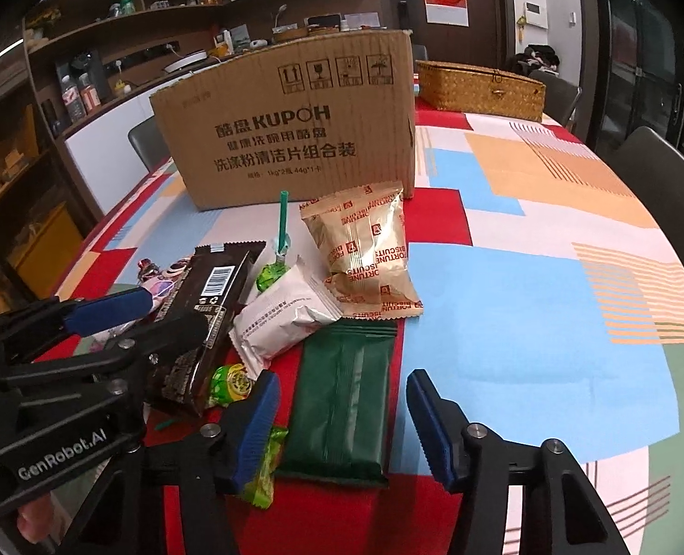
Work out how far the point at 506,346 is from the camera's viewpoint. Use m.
0.141
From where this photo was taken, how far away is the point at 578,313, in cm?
14.5
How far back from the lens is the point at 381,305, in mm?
160
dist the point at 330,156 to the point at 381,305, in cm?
13.7
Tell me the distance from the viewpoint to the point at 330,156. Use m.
0.223
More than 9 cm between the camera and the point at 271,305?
yes
